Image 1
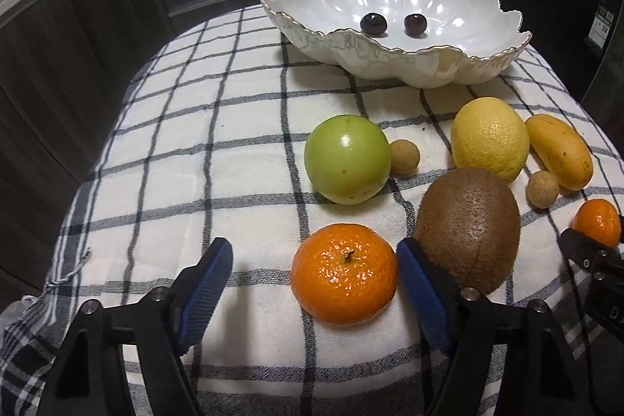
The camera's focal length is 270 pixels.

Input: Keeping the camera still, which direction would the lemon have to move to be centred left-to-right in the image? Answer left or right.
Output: Left.
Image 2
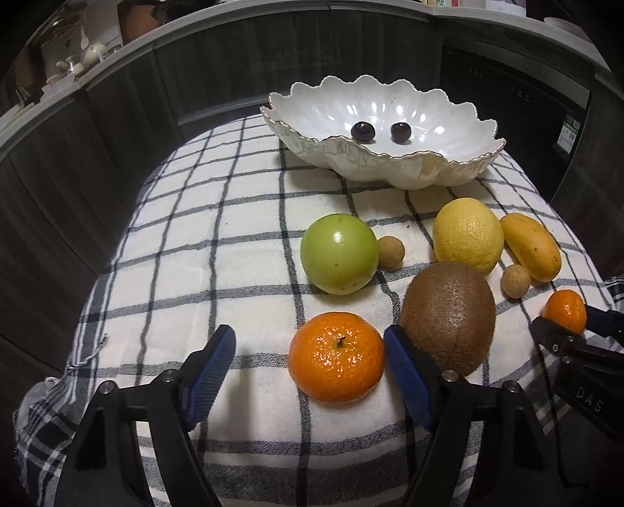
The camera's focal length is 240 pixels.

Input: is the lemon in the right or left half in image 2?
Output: Right.
